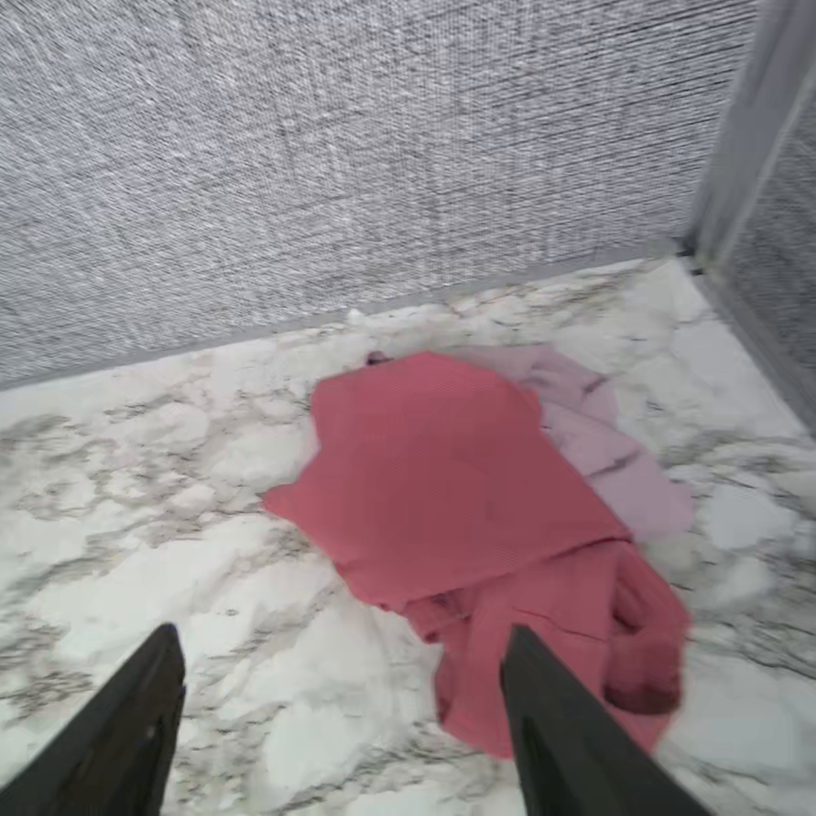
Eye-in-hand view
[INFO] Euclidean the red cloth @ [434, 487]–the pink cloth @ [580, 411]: 190mm
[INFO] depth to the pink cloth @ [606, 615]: 237mm
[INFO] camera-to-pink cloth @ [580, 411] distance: 387mm
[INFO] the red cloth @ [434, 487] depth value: 271mm
